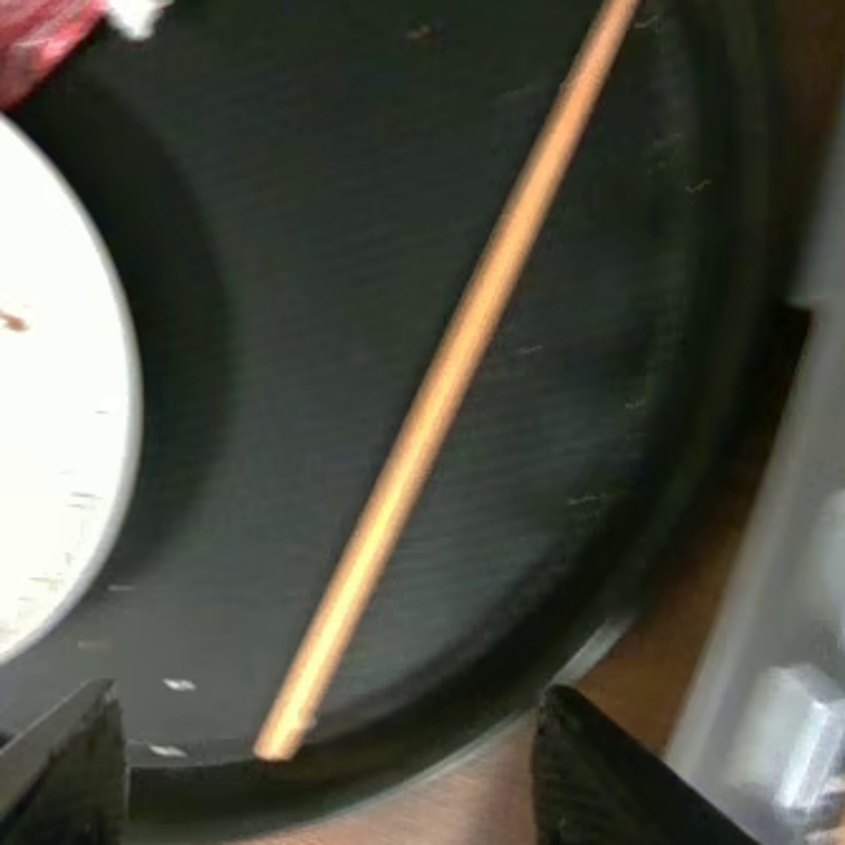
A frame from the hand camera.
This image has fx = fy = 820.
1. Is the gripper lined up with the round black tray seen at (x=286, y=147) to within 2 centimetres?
no
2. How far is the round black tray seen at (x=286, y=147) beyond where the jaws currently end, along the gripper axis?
Approx. 0.168 metres.
